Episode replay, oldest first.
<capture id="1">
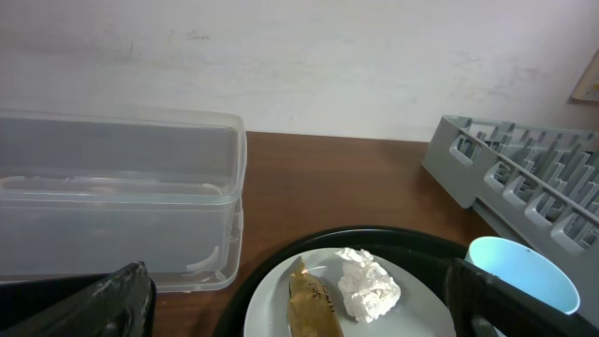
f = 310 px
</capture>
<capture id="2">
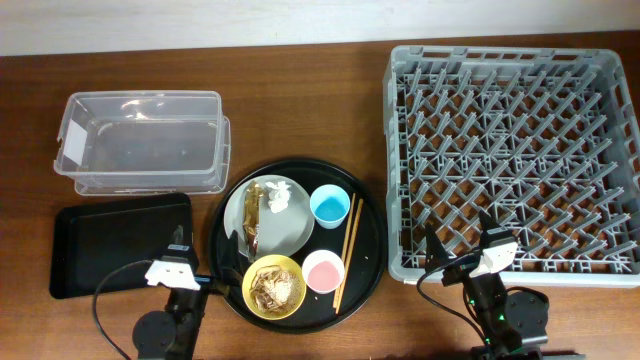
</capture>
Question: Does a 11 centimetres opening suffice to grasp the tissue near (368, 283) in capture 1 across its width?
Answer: Yes

